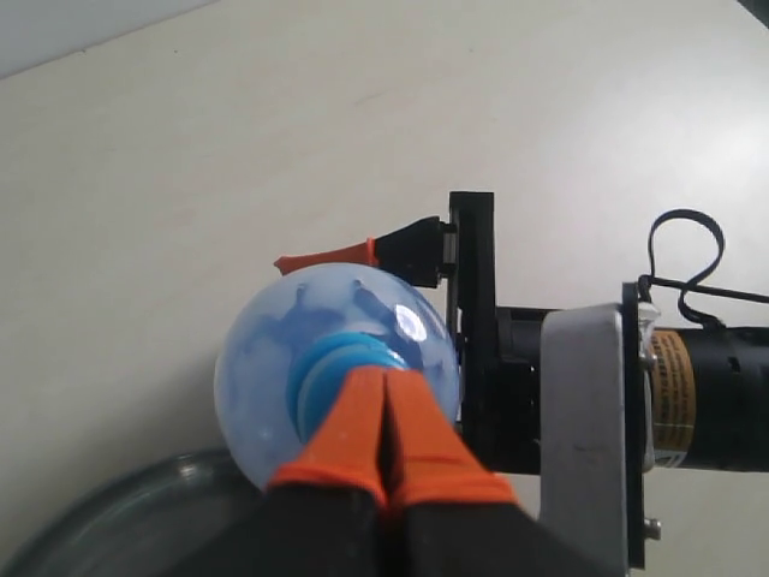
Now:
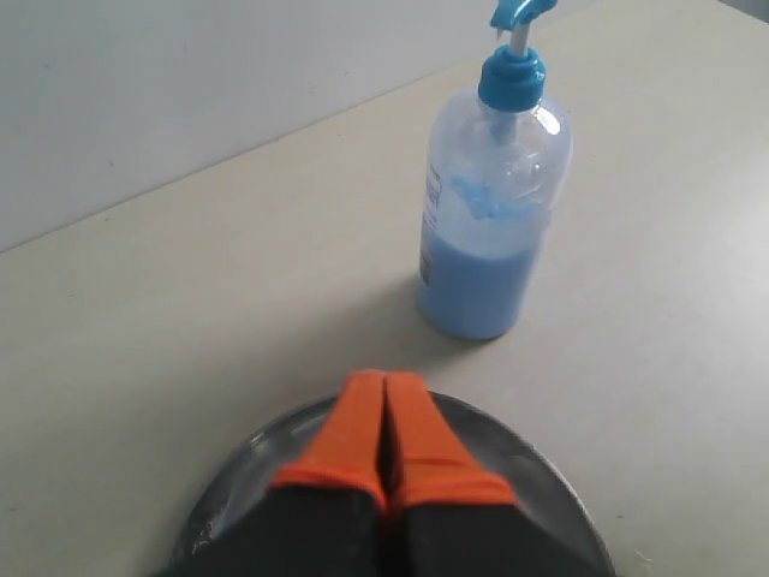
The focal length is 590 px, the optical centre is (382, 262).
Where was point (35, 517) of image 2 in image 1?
out of view
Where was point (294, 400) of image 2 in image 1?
[105, 457]
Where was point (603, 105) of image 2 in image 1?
[523, 17]
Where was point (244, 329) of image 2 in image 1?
[27, 346]
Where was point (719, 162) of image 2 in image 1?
[636, 118]
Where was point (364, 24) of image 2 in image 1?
out of view
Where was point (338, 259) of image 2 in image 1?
[170, 231]
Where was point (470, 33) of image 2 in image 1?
out of view
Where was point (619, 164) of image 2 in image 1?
[532, 109]
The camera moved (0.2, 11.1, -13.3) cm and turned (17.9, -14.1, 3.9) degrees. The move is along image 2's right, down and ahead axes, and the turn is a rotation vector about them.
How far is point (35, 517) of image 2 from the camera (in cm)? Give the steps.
Same point in image 1: out of view, so can't triangulate
Estimated depth ~ 38.0 cm
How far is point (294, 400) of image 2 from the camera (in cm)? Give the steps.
Same point in image 1: (105, 457)
Lens distortion: small
Corrected for the turn = (105, 457) rotated by (-17.9, 14.1, -3.9) degrees = (258, 681)
Disparity in y = 681 - 400 = 281 px
Pixels from centre = 681 - 262 = 419 px
Depth = (focal length * move down - pixels from centre * move ahead) / disparity = (590 * 11.1 - 419 * (-13.3)) / 281 = (6549 - (-5572.7)) / 281 = 12121.7 / 281 = 43.1 cm
